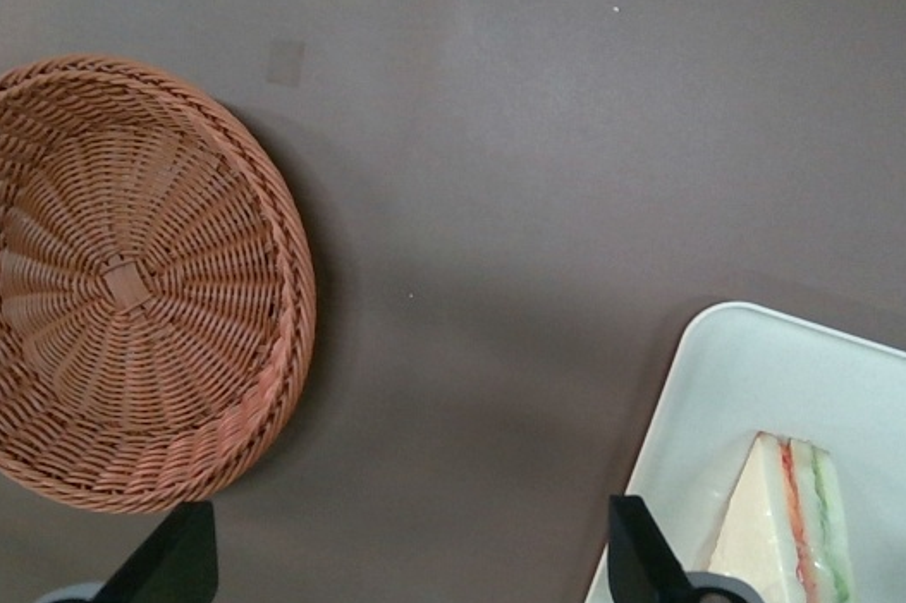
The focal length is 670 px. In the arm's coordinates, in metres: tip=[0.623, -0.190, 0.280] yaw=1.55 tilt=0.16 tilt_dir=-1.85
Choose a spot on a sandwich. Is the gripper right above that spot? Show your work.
Sandwich: at (788, 531)
Going straight down, the gripper lands at: (502, 290)
Error right in the picture ≈ 0.169 m
Error up in the picture ≈ -0.132 m
Picture right, in the arm's axes = (cos(yaw), sin(yaw)) = (cos(1.55), sin(1.55)) = (0.021, 1.000)
Picture up, in the arm's axes = (-sin(yaw), cos(yaw)) = (-1.000, 0.021)
Move = error right × picture right + error up × picture up = 0.169 × (0.021, 1.000) + (-0.132) × (-1.000, 0.021) = (0.136, 0.166) m
New position = tip + move = (0.623, -0.190) + (0.136, 0.166) = (0.759, -0.024) m
Length of the move = √(0.136² + 0.166²) = 0.215 m
Lined up (within 0.02 m)? 0.215 ≥ 0.02, so no
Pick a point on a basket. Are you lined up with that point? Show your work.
Basket: at (110, 280)
Going straight down, the gripper lands at: (502, 290)
Error right in the picture ≈ -0.272 m
Error up in the picture ≈ 0.005 m
Picture right, in the arm's axes = (cos(yaw), sin(yaw)) = (cos(1.55), sin(1.55)) = (0.021, 1.000)
Picture up, in the arm's axes = (-sin(yaw), cos(yaw)) = (-1.000, 0.021)
Move = error right × picture right + error up × picture up = -0.272 × (0.021, 1.000) + 0.005 × (-1.000, 0.021) = (-0.011, -0.272) m
New position = tip + move = (0.623, -0.190) + (-0.011, -0.272) = (0.612, -0.462) m
Length of the move = √((-0.011)² + (-0.272)²) = 0.272 m
Lined up (within 0.02 m)? 0.272 ≥ 0.02, so no
